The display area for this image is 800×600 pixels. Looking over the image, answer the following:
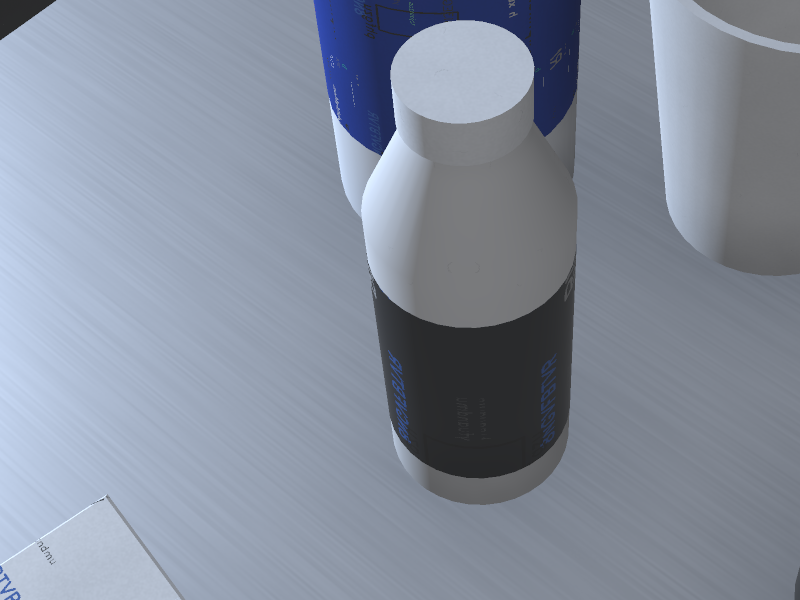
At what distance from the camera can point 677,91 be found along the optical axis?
40.2 centimetres

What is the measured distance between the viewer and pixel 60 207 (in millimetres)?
485

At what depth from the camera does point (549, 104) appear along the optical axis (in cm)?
42.5

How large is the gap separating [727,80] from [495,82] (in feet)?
0.315

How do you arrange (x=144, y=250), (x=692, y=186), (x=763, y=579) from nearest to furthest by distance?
(x=763, y=579), (x=692, y=186), (x=144, y=250)

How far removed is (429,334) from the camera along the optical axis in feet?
1.140

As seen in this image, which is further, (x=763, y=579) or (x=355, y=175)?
(x=355, y=175)

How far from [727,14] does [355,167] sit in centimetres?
12.1

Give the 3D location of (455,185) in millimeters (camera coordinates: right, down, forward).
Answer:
(12, -24, 317)

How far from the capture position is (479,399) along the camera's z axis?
0.366 metres

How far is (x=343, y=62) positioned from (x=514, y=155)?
0.363ft

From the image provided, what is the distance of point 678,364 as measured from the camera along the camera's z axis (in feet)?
1.419

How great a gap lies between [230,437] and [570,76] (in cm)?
14.3

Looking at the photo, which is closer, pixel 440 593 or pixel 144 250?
pixel 440 593

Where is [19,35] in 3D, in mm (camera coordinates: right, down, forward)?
(-137, -95, 535)

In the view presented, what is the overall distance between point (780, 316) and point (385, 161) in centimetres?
16.2

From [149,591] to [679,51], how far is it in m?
0.191

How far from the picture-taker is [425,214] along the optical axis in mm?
323

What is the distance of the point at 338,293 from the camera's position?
45.6 cm

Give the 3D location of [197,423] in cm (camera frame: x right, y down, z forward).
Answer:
(-5.9, 3.6, 43.2)

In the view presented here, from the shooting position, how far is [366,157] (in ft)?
1.448

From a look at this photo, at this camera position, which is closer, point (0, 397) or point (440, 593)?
point (440, 593)

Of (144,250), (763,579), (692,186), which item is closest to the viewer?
(763,579)
